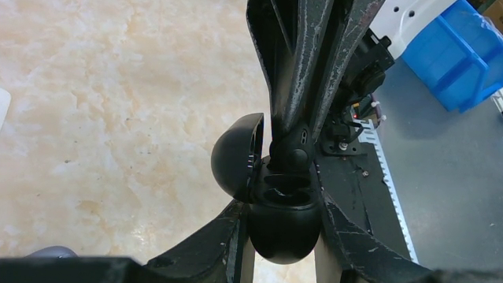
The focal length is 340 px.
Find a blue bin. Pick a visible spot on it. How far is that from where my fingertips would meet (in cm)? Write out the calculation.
Where the fingertips would meet: pixel (283, 200), depth: about 14.9 cm
Blue bin: pixel (460, 55), depth: about 61.6 cm
Ahead = object depth - fingertip depth = 61.6 - 14.9 = 46.7 cm
Right of the fingertips: about 32.2 cm
Down from the fingertips: about -20.2 cm
Distance = sqrt(ahead^2 + right^2 + down^2) = sqrt(46.7^2 + 32.2^2 + (-20.2)^2) = 60.2 cm
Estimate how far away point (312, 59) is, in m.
0.13
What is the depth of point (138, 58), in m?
0.47
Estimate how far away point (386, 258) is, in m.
0.08
